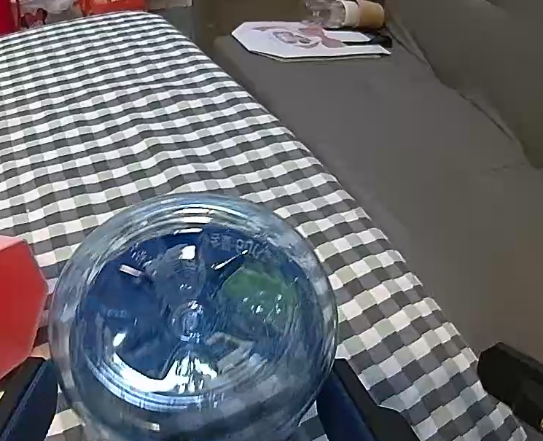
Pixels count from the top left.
pixel of the checked desk:
column 71, row 130
